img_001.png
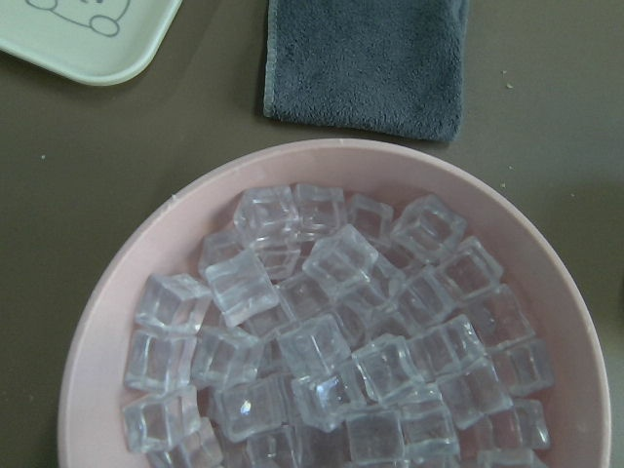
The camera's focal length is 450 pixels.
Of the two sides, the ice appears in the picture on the left.
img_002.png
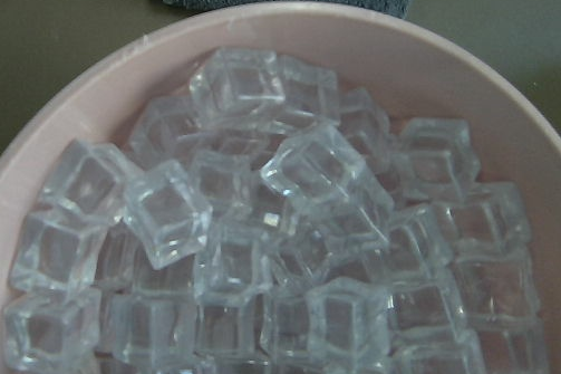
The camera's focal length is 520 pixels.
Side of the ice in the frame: left.
